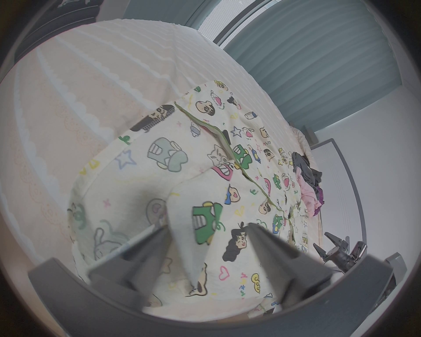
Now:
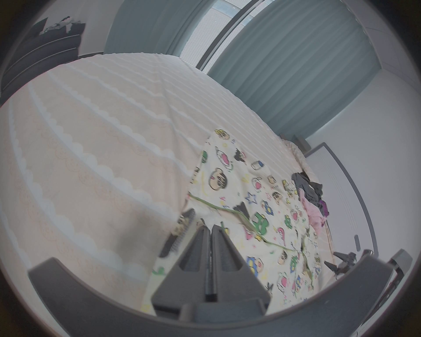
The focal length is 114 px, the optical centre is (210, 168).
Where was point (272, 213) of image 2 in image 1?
[259, 161]
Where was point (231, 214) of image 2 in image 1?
[211, 135]
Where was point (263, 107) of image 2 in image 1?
[275, 91]
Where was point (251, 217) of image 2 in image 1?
[232, 146]
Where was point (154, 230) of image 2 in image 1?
[135, 113]
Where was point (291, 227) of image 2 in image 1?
[279, 188]
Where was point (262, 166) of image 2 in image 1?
[255, 116]
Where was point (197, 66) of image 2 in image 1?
[213, 42]
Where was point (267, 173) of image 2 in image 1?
[259, 124]
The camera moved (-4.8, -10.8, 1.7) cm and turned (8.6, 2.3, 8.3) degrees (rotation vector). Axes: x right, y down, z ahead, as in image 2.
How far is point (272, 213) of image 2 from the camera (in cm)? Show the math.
Same point in image 1: (259, 161)
Lens distortion: too large to triangulate
Depth by eye ≈ 25.7 cm
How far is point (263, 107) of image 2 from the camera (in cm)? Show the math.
Same point in image 1: (275, 91)
Lens distortion: too large to triangulate
Depth by eye ≈ 127.3 cm
